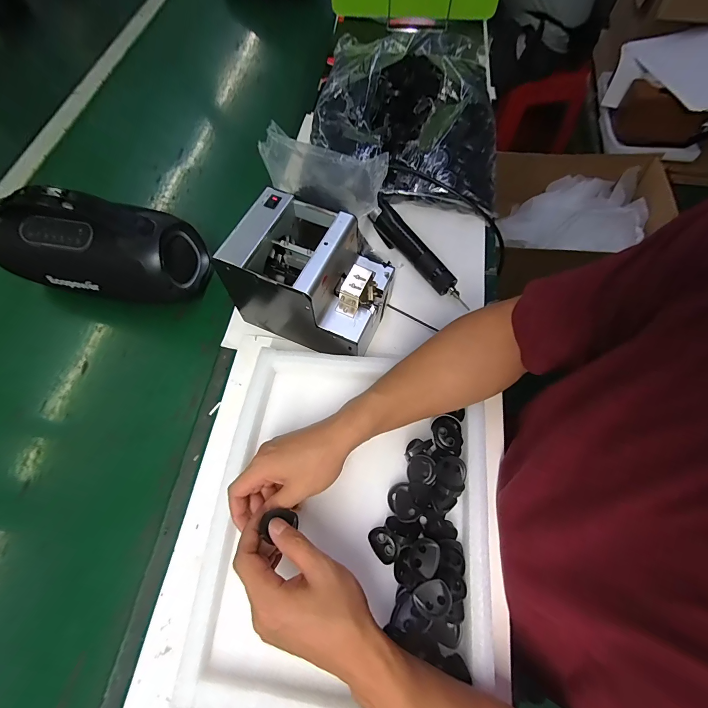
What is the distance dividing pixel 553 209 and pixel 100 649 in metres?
1.318

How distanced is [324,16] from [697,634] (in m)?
1.398

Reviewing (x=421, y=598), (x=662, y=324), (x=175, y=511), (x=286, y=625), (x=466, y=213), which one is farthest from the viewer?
(x=466, y=213)

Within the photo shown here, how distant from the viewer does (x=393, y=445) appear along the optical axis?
414mm

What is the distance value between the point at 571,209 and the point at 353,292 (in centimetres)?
95.1

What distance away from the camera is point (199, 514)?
0.408 metres

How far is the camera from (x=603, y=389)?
25.7cm

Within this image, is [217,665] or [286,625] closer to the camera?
[286,625]

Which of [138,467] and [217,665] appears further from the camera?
[138,467]

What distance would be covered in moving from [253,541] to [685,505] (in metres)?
0.306

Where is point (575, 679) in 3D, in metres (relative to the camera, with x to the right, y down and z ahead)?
(0.184, 0.271, 0.286)

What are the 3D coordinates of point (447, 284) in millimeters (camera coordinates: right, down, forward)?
(137, -102, 508)

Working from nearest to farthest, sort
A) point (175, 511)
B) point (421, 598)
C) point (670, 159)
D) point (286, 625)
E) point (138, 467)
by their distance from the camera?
1. point (286, 625)
2. point (421, 598)
3. point (175, 511)
4. point (138, 467)
5. point (670, 159)

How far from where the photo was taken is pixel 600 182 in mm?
1043

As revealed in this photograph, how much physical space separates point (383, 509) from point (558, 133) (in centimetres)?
168.3

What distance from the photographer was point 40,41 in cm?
100.0

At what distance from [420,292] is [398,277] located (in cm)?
4.4

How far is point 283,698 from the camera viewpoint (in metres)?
0.306

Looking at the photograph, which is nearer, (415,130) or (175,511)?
(175,511)

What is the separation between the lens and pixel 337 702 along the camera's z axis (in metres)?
0.308

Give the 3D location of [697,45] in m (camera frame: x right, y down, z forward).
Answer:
(1.462, -1.313, 1.467)

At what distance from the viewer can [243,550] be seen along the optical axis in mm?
293

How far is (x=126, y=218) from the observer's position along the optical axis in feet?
1.458
